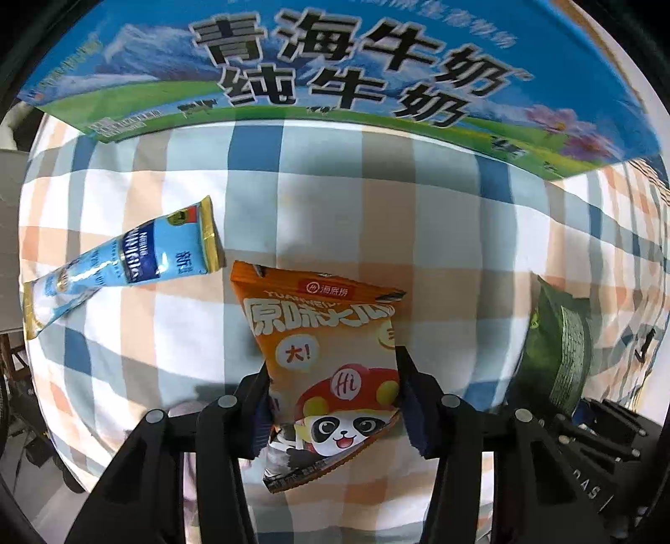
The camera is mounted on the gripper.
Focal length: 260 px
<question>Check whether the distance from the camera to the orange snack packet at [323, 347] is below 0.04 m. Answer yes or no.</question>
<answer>No</answer>
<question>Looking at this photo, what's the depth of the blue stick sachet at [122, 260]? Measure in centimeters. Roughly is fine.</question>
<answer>10</answer>
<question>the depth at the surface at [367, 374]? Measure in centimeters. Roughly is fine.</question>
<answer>9</answer>
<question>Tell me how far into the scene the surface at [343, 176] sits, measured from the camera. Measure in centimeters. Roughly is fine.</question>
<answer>11</answer>
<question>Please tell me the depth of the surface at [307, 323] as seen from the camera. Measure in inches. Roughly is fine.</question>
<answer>4</answer>
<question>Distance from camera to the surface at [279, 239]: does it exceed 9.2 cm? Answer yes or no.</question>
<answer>Yes</answer>
